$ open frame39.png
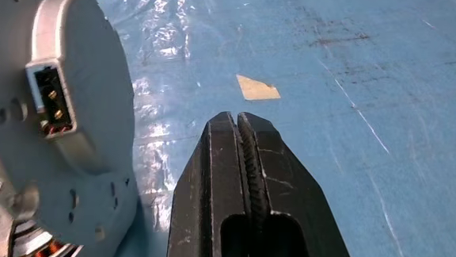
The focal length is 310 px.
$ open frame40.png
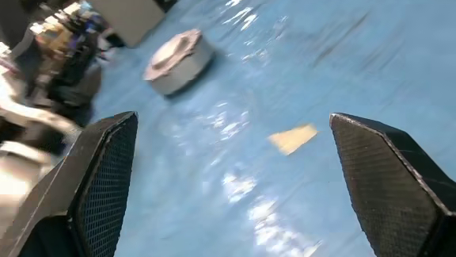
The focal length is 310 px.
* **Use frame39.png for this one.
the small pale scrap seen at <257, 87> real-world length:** 29 mm.
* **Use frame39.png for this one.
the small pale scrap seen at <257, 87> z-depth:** 221 mm.
